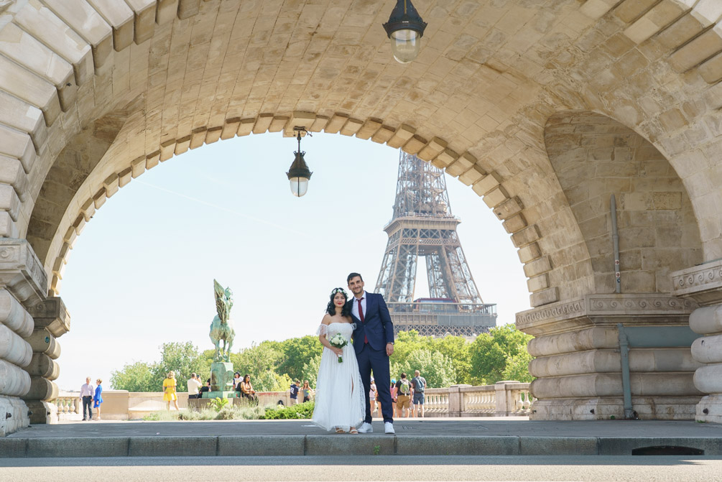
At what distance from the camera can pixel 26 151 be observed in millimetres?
7926

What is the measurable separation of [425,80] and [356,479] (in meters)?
9.11

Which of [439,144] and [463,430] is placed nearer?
[463,430]

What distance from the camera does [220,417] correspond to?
2130 centimetres

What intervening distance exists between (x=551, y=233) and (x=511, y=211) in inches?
38.7

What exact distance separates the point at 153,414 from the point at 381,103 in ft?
44.0

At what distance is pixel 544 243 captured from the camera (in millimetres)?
14883

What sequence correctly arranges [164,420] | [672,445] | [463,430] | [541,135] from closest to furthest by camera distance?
[672,445]
[463,430]
[541,135]
[164,420]

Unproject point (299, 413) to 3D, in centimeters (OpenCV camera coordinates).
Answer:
(-163, 455, 2056)

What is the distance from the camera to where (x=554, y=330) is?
14.7 m

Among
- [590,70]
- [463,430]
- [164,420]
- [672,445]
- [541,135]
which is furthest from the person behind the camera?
[164,420]

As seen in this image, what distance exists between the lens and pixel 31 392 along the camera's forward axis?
12.2 meters

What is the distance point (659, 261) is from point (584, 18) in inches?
193

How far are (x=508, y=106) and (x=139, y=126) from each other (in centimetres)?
617

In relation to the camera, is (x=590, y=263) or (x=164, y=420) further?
(x=164, y=420)

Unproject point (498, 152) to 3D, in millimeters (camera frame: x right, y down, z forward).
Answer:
(2569, -1646, 14516)

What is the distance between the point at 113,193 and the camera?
49.9 feet

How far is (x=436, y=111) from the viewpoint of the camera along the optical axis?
47.0 feet

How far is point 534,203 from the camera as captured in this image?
14.7m

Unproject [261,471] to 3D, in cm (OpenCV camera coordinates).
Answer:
(-75, 175, 591)

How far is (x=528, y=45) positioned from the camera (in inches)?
457

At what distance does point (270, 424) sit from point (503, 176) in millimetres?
6355

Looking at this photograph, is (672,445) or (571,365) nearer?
(672,445)
